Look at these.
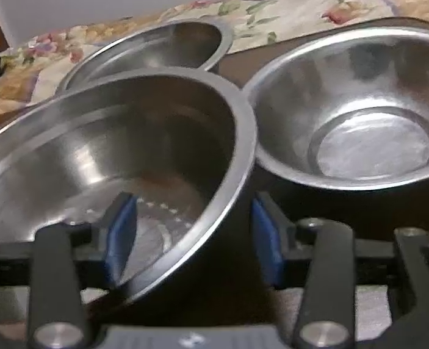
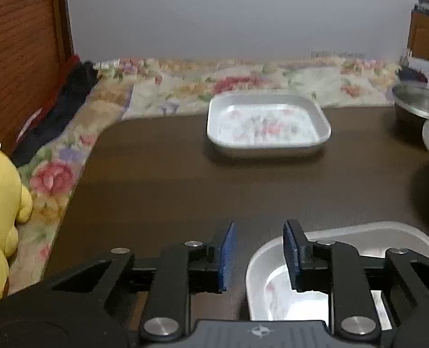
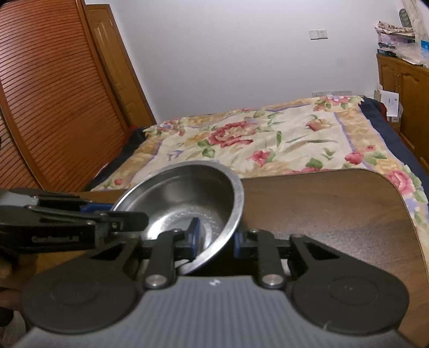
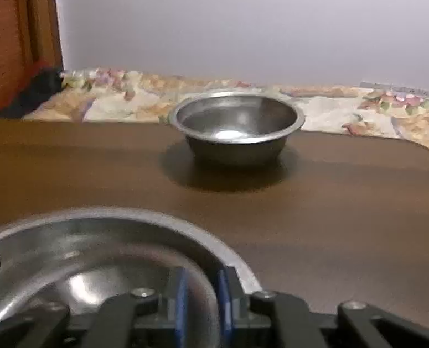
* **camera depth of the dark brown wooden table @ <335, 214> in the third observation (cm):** 13.9
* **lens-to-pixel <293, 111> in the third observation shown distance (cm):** 94.9
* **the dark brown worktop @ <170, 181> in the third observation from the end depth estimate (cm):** 33.7
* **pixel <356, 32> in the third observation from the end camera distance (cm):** 191.5
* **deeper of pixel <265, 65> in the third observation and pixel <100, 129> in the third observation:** pixel <265, 65> in the third observation
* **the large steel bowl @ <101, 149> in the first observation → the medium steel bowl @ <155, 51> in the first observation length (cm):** 13.3
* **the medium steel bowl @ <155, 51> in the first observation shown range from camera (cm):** 33.0
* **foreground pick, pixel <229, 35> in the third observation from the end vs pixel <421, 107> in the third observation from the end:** pixel <421, 107> in the third observation from the end
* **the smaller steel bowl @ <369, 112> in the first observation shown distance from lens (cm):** 23.4
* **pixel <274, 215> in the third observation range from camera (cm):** 16.3
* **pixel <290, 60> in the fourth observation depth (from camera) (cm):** 201.2
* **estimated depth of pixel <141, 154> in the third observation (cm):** 102.2
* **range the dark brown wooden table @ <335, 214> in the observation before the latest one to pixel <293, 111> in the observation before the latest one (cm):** 94.1
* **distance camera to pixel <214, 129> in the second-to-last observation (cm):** 106.0
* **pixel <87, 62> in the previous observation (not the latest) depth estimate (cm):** 85.0
